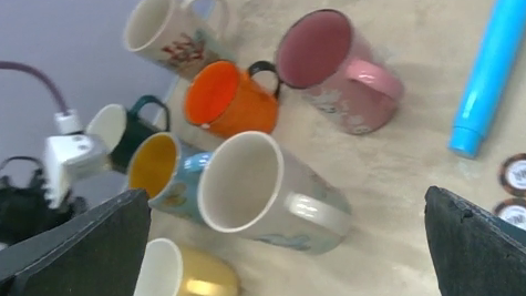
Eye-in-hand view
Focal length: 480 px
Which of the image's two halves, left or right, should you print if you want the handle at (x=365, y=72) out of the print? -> left
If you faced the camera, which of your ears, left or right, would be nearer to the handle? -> left
